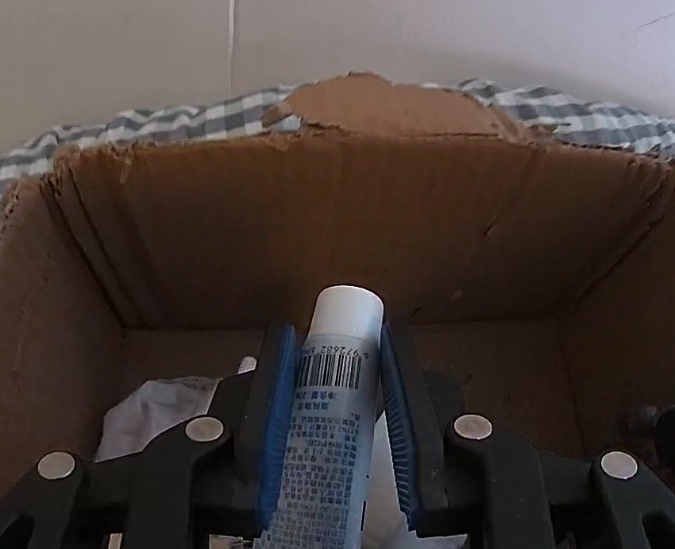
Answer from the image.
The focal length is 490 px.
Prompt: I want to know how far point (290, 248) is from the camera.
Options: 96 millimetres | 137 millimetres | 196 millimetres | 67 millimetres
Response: 196 millimetres

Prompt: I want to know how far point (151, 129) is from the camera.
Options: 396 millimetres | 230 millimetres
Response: 230 millimetres

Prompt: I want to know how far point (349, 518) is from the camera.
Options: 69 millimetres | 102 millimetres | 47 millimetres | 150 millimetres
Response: 102 millimetres

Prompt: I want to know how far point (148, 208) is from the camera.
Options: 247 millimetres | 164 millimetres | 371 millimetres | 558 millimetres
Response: 164 millimetres

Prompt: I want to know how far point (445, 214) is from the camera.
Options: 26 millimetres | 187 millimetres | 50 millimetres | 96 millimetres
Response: 187 millimetres

